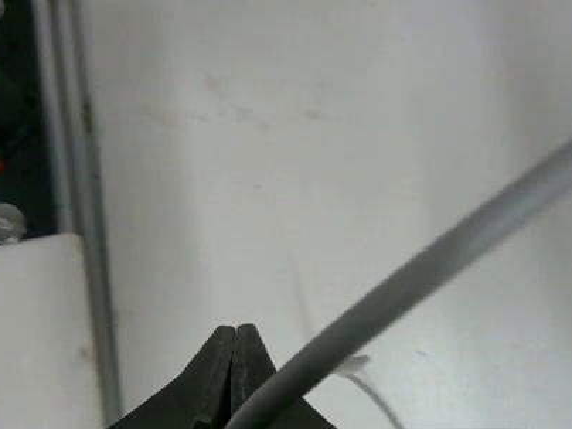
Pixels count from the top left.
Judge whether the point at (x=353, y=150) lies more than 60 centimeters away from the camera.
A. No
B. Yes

A

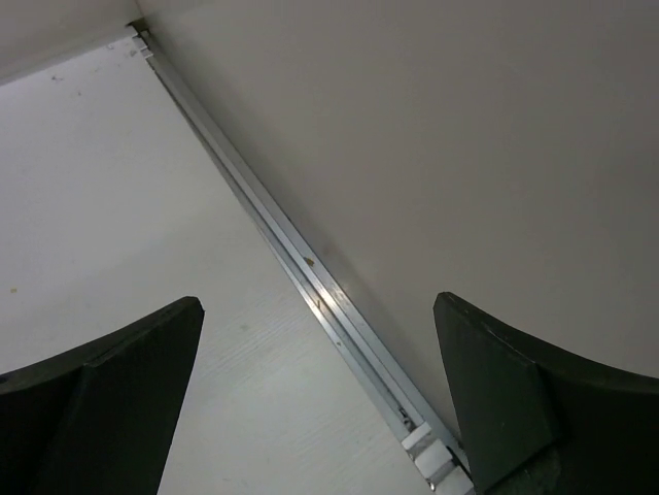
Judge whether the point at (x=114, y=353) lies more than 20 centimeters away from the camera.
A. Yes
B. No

B

